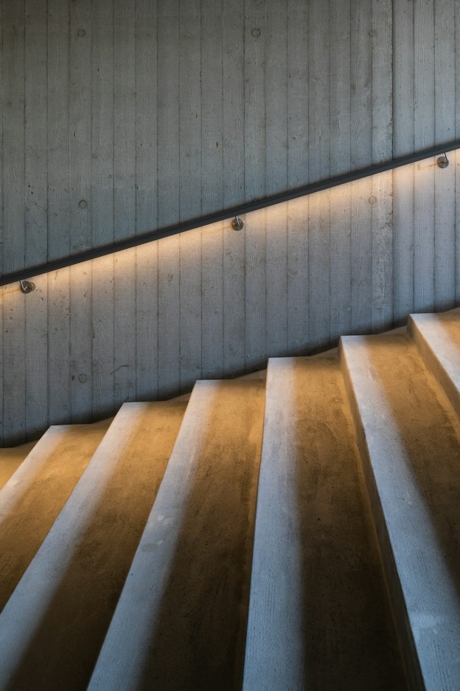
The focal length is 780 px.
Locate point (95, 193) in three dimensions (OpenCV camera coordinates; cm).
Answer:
(-61, -68, 358)

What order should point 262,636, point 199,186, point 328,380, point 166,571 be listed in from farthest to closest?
point 199,186 → point 328,380 → point 166,571 → point 262,636

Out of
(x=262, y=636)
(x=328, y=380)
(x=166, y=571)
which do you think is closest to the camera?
(x=262, y=636)

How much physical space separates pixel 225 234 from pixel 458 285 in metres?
1.07

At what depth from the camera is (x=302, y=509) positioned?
6.33 feet

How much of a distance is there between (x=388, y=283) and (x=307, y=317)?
0.39 m

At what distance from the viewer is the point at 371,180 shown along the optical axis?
3570 millimetres

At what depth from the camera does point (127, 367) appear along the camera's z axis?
141 inches

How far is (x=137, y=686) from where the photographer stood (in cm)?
143

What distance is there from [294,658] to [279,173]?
2.58m

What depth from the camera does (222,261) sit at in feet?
11.7

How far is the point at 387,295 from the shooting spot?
3548 mm

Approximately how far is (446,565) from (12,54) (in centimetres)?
310

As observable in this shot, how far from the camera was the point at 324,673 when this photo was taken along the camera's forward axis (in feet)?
4.36

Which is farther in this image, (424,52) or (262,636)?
(424,52)

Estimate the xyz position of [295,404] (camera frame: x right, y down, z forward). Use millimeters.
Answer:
(232, 210, 2754)

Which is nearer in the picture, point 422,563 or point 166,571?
point 422,563

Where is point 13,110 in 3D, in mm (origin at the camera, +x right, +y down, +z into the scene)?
(-977, -1053, 3630)

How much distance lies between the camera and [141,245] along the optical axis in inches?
140

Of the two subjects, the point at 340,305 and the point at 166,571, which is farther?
the point at 340,305

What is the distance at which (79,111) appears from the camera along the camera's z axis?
3.62 m

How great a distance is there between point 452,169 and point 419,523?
7.60 feet

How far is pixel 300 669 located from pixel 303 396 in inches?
61.2
